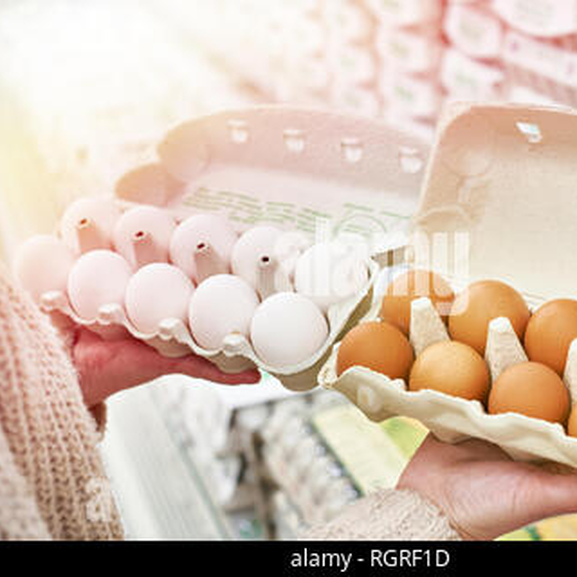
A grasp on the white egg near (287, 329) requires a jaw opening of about 4.4 cm.
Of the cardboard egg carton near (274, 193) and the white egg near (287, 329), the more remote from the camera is the cardboard egg carton.
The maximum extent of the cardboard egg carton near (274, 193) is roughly 27.5 cm.
